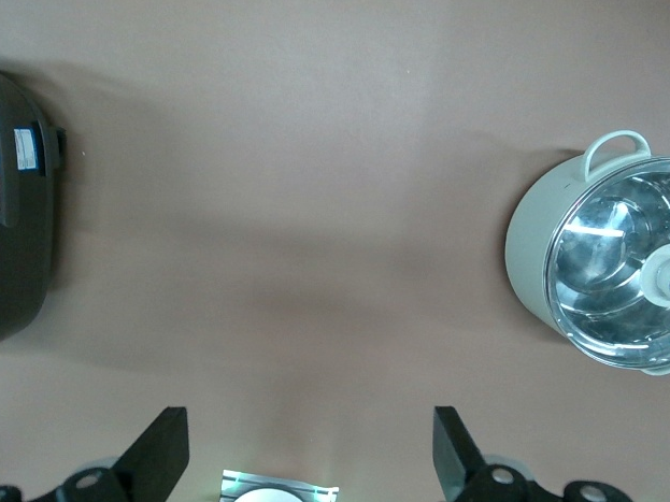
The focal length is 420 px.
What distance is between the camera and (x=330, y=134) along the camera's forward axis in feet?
1.821

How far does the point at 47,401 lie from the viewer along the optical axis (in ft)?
2.133

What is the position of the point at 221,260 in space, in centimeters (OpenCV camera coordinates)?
(-16.2, 1.4, 59.6)

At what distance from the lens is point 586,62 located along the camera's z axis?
533 mm

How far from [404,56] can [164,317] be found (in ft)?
1.624

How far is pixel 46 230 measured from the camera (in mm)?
525

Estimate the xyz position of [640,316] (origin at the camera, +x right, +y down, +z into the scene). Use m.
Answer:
(0.397, 0.085, 0.532)

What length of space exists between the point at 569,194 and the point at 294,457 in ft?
1.839

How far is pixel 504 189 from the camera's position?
57.1cm

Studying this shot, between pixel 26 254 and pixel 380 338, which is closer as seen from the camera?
pixel 26 254

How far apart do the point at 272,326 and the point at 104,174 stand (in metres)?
0.313

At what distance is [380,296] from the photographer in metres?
0.608

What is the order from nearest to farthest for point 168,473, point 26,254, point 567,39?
point 168,473, point 26,254, point 567,39

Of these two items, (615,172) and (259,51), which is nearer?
(615,172)

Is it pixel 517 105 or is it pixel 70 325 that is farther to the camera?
pixel 70 325

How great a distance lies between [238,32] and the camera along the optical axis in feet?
1.726

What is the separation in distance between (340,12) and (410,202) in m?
0.256

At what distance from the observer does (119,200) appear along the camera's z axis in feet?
1.889

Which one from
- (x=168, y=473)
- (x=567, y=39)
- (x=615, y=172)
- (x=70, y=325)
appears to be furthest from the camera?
(x=70, y=325)

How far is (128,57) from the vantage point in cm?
53.3

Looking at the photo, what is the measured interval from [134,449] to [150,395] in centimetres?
60.2

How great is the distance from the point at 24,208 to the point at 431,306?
20.93 inches

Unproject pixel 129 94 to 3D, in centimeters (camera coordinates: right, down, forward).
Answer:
(-26.7, -20.4, 54.3)
